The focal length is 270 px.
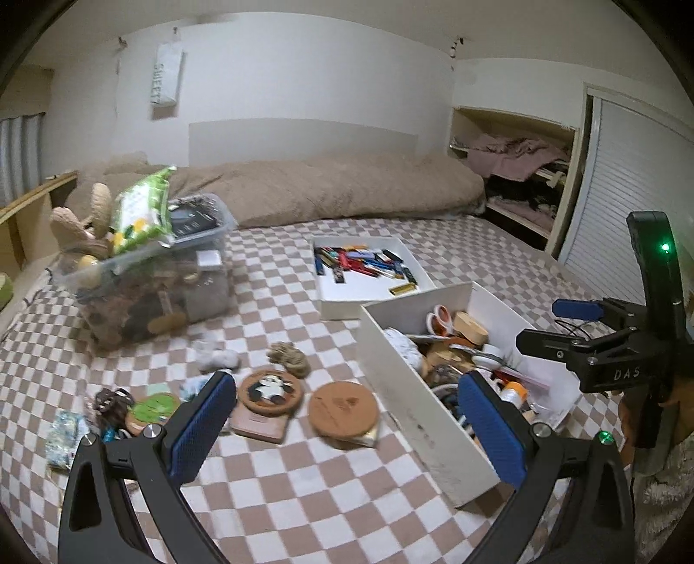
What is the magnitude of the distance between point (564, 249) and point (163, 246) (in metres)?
1.349

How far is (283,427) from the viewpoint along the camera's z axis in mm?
322

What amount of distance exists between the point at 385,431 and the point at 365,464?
6.1 cm

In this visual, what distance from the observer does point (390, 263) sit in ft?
2.428

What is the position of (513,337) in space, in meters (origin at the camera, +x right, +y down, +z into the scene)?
(0.311, 0.073, 0.417)

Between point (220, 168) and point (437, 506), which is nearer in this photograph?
point (437, 506)

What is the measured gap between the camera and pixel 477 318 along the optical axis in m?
0.496

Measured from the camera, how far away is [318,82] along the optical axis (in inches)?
36.13

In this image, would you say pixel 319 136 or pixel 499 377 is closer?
pixel 499 377

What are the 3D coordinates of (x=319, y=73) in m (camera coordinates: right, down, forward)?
(-0.113, -1.023, 0.890)

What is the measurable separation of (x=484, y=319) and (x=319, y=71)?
121.4cm

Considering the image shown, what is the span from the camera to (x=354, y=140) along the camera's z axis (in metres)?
1.146

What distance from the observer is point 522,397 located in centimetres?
31.0

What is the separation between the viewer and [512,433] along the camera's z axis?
6.5 centimetres

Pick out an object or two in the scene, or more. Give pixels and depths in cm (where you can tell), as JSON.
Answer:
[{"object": "clear plastic bin", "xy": [156, 299]}, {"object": "bed", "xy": [303, 468], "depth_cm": 28.5}, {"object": "beige duvet", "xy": [329, 191], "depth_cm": 92.1}]

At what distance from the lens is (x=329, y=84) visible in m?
0.940

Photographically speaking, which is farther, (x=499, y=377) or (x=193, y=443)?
(x=499, y=377)

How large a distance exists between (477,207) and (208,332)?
1.288 metres
